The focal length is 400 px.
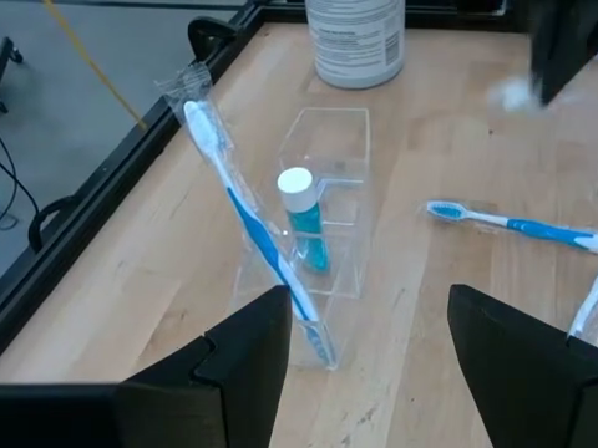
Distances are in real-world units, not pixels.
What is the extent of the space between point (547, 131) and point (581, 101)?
0.060 metres

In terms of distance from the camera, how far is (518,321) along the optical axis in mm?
77

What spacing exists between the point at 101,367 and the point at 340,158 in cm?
26.6

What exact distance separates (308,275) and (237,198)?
107mm

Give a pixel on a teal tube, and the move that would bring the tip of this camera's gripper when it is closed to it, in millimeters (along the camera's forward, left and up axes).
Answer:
(302, 218), offset (161, 16, 24)

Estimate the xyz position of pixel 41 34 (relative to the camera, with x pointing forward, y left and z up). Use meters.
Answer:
(2.808, 1.698, 1.261)

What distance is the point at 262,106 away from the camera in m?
0.469

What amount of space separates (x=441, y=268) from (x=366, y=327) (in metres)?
0.075

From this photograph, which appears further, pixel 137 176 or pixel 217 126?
pixel 137 176

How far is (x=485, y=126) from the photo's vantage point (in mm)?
385

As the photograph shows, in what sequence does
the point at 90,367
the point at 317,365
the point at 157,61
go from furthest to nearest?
1. the point at 157,61
2. the point at 90,367
3. the point at 317,365

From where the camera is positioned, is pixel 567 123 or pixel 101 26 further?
pixel 101 26

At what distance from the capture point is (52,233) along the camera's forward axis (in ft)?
1.236

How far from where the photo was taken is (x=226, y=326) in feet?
0.263

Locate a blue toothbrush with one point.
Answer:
(241, 213)

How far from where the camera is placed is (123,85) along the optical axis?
87.98 inches

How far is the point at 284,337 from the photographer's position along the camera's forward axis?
0.096 m

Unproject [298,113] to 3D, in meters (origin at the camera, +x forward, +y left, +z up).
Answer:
(0.448, 0.000, 0.122)

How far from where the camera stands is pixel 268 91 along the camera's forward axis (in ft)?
1.591
